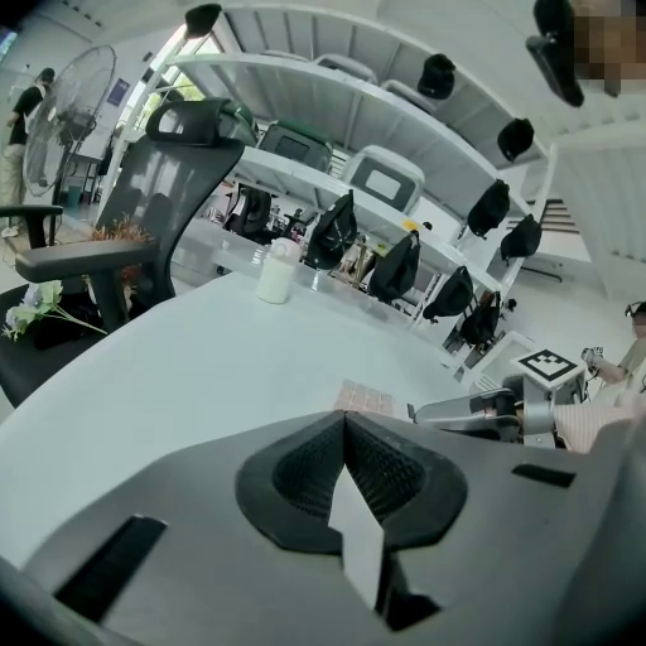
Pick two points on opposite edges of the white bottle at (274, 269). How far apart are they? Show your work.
Real size ≈ 6.8 cm
Edges: (262, 266), (294, 275)
Apparent size = √((294 − 262)² + (275 − 266)²) = 33 px
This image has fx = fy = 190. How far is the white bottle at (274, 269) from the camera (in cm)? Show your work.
Distance = focal length × real size / apparent size = 190 × 6.8 / 33 = 39.2 cm
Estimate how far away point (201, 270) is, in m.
1.17
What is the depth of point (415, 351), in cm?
54.6
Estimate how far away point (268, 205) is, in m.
1.29
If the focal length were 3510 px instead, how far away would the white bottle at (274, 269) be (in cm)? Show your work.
Distance = focal length × real size / apparent size = 3510 × 6.8 / 33 = 723.3 cm
